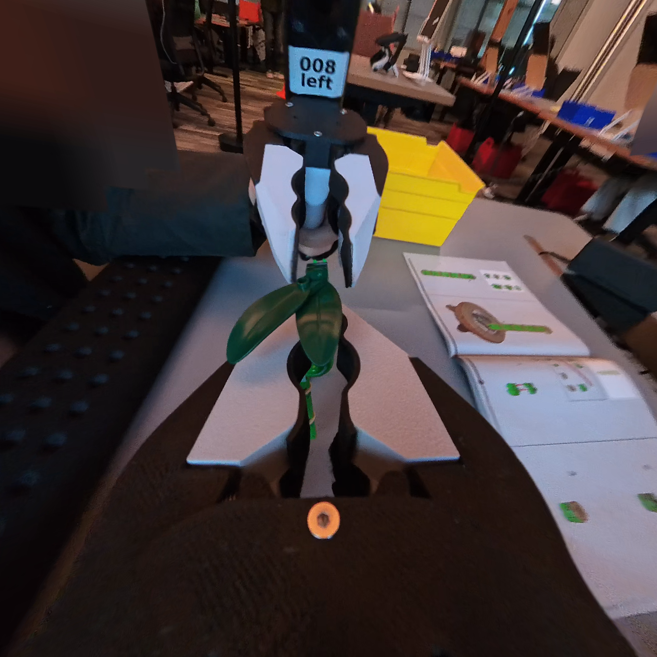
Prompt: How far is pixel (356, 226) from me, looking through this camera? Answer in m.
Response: 0.15 m.

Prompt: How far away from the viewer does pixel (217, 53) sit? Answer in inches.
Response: 162 in.

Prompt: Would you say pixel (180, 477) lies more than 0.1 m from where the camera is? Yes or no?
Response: No.

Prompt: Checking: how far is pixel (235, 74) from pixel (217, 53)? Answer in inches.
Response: 121 in.

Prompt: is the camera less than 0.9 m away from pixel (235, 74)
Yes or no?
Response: No.

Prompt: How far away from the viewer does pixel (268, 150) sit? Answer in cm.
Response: 17 cm.

